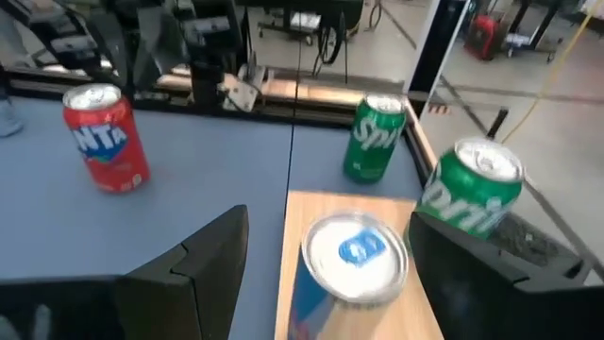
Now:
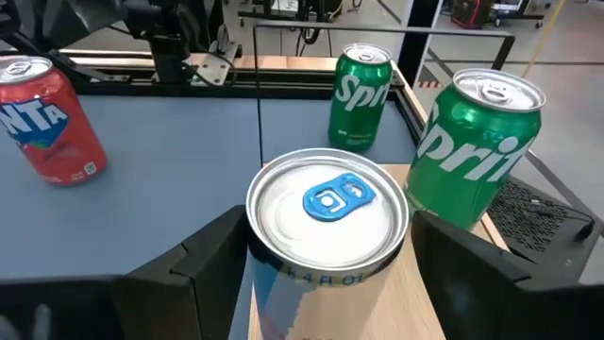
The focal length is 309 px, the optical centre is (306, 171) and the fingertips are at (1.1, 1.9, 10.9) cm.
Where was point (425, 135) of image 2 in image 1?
[429, 184]
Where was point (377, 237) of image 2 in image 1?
[385, 278]
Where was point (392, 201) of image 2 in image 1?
[397, 253]
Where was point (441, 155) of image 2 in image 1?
[441, 204]
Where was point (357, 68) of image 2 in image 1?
[375, 115]
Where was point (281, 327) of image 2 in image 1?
[313, 333]
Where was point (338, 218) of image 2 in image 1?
[360, 261]
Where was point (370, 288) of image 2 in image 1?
[377, 314]
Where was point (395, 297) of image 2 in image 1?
[394, 315]
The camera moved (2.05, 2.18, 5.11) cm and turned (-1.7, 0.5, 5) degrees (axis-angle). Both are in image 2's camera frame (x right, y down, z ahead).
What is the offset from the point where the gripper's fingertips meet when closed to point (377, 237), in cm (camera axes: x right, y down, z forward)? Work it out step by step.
In image 1: (385, 278)
Lens distortion: small
Corrected for the turn = (385, 278) rotated by (1.7, -0.5, -5) degrees = (390, 261)
Shift in y = 261 - 237 = 24 px
Pixels from centre = 261 - 171 = 90 px
Depth = (focal length · move down - pixels from centre · move ahead) / shift = (309 · 2.18 - 90 · 5.11) / 24 = (673.62 - 459.9) / 24 = 213.72 / 24 = 8.9 cm
Right of the camera = (x - centre x) · depth / focal length = (377 - 306) · 8.9 / 309 = 2.0 cm
Down from the camera = (y - centre y) · depth / focal length = (237 - 171) · 8.9 / 309 = 1.9 cm
Offset = (right, down, depth) - fingertips = (2.0, 1.9, 8.9) - (1.1, 1.9, 10.9) = (0.9, 0.0, -2.0) cm
Would the fingertips close on that exact spot? yes
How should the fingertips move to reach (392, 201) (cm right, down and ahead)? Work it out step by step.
In image 1: (397, 253)
Lens distortion: small
Corrected for the turn = (397, 253) rotated by (1.7, -0.5, -5) degrees = (400, 235)
Shift in y = 235 - 201 = 34 px
Pixels from centre = 235 - 171 = 64 px
Depth = (focal length · move down - pixels from centre · move ahead) / shift = (309 · 2.18 - 64 · 5.11) / 34 = (673.62 - 327.04) / 34 = 346.58 / 34 = 10.2 cm
Right of the camera = (x - centre x) · depth / focal length = (392 - 306) · 10.2 / 309 = 2.8 cm
Down from the camera = (y - centre y) · depth / focal length = (201 - 171) · 10.2 / 309 = 1.0 cm
Offset = (right, down, depth) - fingertips = (2.8, 1.0, 10.2) - (1.1, 1.9, 10.9) = (1.7, -0.9, -0.7) cm
Would the fingertips close on that exact spot? maybe
